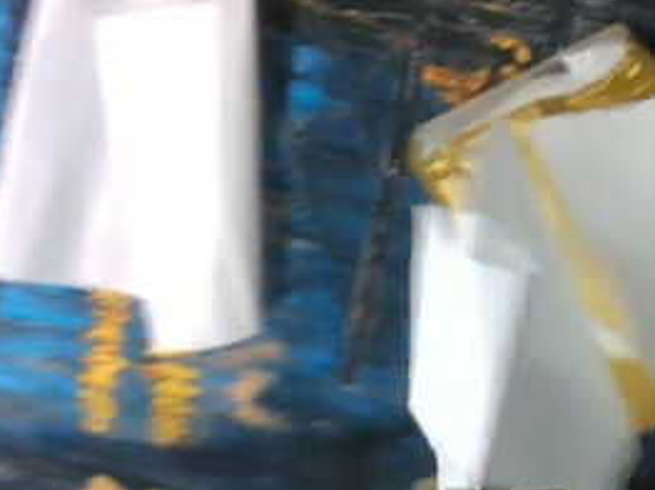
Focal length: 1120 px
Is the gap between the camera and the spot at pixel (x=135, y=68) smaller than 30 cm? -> No
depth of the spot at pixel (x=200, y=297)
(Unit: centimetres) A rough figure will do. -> 44
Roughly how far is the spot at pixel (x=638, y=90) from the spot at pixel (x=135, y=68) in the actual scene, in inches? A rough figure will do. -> 7
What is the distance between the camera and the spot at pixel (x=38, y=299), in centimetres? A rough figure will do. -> 46
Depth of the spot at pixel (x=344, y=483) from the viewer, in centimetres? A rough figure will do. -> 47
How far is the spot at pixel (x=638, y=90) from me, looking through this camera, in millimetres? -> 363
